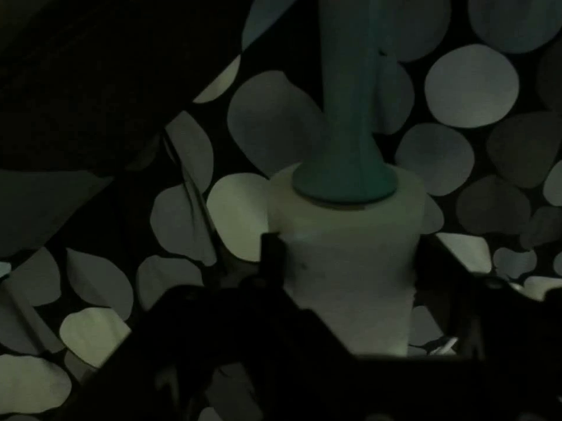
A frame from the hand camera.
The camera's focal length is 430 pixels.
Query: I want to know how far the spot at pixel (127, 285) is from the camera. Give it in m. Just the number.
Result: 0.400
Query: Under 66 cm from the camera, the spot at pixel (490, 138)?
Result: yes
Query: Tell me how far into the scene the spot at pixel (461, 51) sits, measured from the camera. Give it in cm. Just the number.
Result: 27.5
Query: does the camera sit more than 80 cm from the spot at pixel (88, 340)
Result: no
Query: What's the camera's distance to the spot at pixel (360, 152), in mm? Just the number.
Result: 149
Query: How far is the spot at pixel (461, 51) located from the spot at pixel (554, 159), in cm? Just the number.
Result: 10.1
